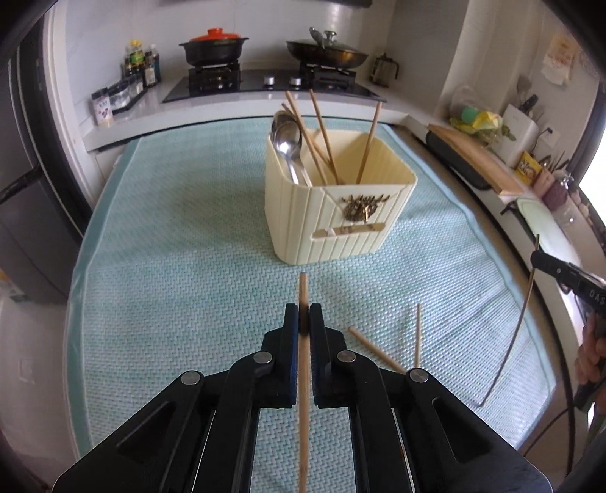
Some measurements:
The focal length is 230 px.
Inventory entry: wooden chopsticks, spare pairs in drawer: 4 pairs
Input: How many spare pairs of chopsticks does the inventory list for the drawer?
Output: The inventory lists 4 pairs.
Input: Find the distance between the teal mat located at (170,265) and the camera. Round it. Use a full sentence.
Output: The camera is separated from the teal mat located at (170,265) by 27 centimetres.
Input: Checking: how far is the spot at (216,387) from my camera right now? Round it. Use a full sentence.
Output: The camera is separated from the spot at (216,387) by 7 centimetres.
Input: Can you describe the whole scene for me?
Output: A black gripper is in the foreground over a pale blue-green cloth, with a thin wooden stick at its jaws and more sticks lying nearby. A cream holder with spoons and sticks stands farther back on the cloth. Behind it are a stove with a pot and a pan, and counters with jars and other kitchen items, while a hand holds another black device at the right edge.
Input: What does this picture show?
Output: It shows a wide-angle view of a kitchen, with a black gripper above a cloth-covered surface where thin sticks lie near a cream utensil holder.
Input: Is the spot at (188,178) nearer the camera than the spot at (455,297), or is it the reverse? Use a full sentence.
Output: Of the spot at (188,178) and the spot at (455,297), the shallower in depth is the spot at (455,297).
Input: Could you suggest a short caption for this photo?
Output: A black gripper reaches over a kitchen table holding a caddy of utensils.
